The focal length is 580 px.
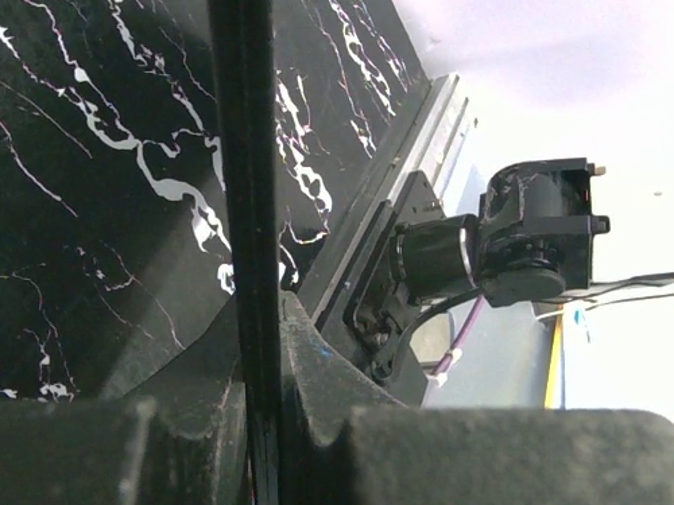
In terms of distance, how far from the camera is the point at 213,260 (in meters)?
0.310

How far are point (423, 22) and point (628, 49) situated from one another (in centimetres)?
20.4

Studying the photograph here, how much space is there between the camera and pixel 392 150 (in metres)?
0.523

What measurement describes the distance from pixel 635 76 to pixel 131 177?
1.830 ft

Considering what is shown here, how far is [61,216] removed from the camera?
23.6cm

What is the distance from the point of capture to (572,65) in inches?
24.99

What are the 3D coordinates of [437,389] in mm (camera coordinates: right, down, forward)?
(83, 115, 506)

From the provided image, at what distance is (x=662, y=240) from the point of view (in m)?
0.377

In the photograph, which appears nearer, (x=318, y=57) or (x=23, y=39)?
(x=23, y=39)

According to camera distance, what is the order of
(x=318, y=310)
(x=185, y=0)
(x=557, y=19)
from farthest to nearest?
1. (x=557, y=19)
2. (x=318, y=310)
3. (x=185, y=0)

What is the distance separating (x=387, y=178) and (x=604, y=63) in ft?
0.968

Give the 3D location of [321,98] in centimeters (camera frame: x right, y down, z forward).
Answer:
(-1.2, -11.5, 43.3)

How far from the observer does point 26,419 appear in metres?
0.031

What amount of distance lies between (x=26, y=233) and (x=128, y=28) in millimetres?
126

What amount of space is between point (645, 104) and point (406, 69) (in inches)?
10.52

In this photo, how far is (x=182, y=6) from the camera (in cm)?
32.2

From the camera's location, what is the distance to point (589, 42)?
613 millimetres

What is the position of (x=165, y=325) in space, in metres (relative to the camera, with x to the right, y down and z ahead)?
(-0.083, 0.035, 0.274)

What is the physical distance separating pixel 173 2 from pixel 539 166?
26.3 cm

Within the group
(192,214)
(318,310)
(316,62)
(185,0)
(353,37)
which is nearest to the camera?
(192,214)

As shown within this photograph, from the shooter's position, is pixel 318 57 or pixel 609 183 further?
pixel 318 57

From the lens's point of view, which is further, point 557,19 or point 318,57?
point 557,19

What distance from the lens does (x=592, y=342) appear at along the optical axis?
0.938 meters
